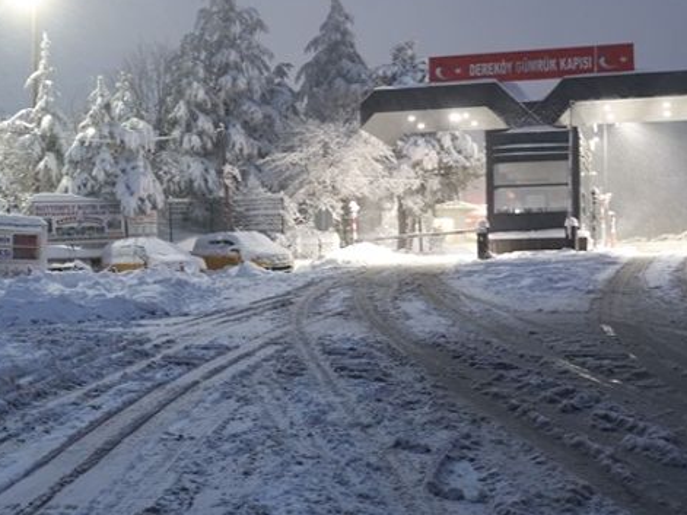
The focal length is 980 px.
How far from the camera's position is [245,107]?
52.8m

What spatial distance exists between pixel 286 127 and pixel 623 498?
49551mm

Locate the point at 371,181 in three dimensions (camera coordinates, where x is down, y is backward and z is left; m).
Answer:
(-4.06, -53.06, -1.36)

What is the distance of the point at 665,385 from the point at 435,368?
2184 mm

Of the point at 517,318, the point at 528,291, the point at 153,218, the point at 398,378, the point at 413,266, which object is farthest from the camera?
the point at 153,218

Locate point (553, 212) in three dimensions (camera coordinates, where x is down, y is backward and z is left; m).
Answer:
(-1.53, -34.27, -6.96)

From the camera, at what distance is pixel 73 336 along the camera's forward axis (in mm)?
13454

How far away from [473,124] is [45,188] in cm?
2123

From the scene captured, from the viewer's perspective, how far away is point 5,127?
185 feet

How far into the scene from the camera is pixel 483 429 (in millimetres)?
7114

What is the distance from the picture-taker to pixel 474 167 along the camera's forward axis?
181 feet

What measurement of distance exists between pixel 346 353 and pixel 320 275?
14.7 m

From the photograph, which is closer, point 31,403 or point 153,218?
point 31,403

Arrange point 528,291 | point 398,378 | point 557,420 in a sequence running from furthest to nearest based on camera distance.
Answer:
point 528,291
point 398,378
point 557,420

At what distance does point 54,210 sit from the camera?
39678 millimetres

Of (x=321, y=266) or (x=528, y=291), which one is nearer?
(x=528, y=291)

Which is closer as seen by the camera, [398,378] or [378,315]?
[398,378]

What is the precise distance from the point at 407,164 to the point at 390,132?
12.7 m

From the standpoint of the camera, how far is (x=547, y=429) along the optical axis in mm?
7120

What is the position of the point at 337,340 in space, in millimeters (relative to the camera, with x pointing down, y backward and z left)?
(1047, -12501, 98)

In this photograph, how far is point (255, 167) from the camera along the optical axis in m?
52.6

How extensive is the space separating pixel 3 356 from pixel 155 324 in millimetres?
4271

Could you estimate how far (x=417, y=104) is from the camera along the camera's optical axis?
34769 mm
